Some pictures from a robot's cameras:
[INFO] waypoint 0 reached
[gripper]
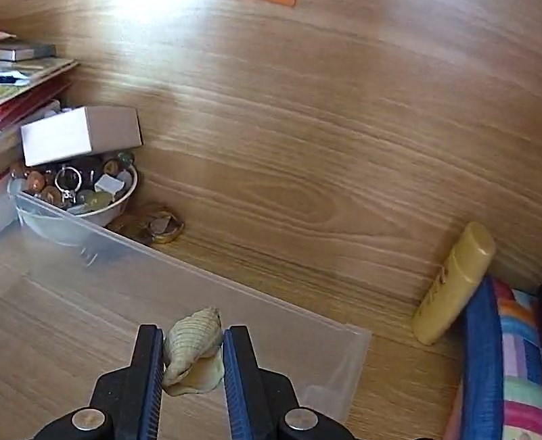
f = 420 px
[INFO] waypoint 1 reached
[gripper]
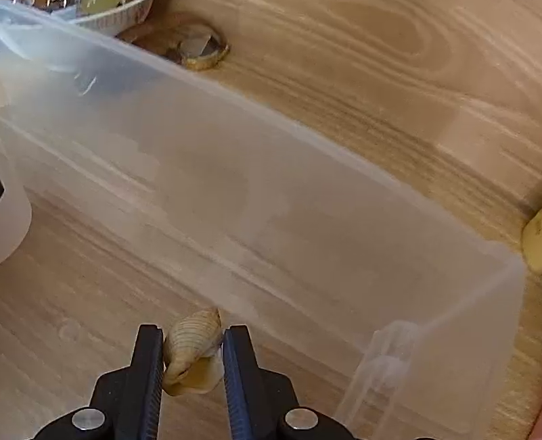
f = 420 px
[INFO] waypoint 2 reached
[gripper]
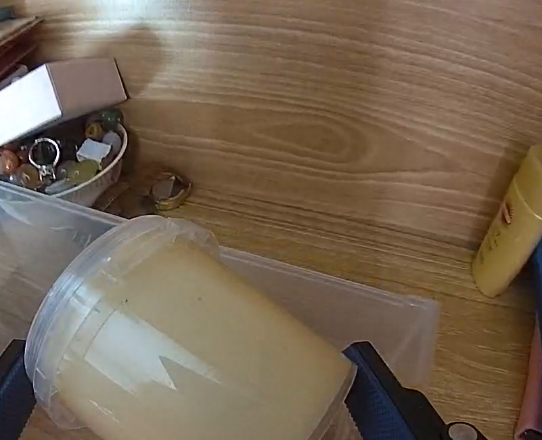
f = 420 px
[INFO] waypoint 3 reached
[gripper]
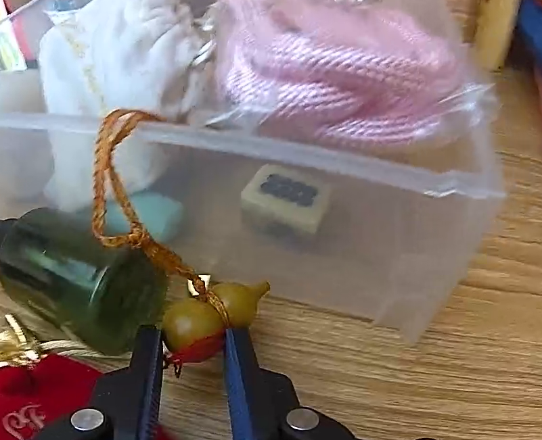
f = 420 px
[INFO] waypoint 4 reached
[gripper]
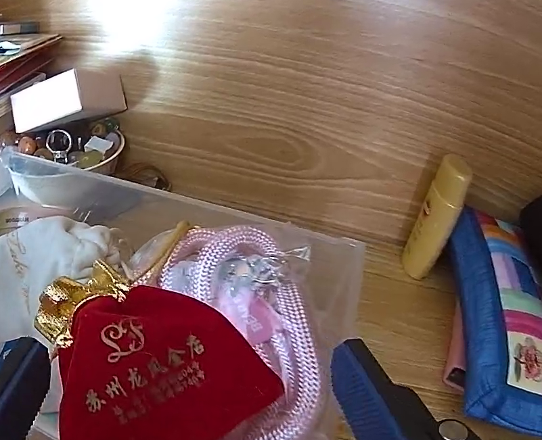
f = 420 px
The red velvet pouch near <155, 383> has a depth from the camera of 123 mm.
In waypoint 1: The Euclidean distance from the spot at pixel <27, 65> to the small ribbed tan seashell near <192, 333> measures 158 mm.
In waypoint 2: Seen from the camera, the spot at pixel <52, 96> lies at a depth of 212 mm.
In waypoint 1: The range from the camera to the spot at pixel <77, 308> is 152 mm.
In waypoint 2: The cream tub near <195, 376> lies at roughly 83 mm from the camera.
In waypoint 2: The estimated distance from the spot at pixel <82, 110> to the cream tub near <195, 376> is 211 mm.
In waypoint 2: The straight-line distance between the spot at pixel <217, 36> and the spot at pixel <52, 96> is 108 mm.
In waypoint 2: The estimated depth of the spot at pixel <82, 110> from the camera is 237 mm.
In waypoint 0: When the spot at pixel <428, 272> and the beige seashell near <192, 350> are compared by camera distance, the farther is the spot at pixel <428, 272>.
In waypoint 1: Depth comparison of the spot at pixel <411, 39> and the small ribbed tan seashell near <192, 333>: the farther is the spot at pixel <411, 39>.
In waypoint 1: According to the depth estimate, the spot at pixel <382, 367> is 159 mm from the camera.
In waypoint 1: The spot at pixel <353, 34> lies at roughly 220 mm from the camera.
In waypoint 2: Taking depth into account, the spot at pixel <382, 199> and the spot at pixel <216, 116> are 131 mm apart.
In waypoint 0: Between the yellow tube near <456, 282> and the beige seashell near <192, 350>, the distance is 234 mm.
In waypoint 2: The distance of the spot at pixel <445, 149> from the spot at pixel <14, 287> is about 301 mm.
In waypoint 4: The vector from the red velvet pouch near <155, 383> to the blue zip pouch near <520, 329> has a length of 216 mm.
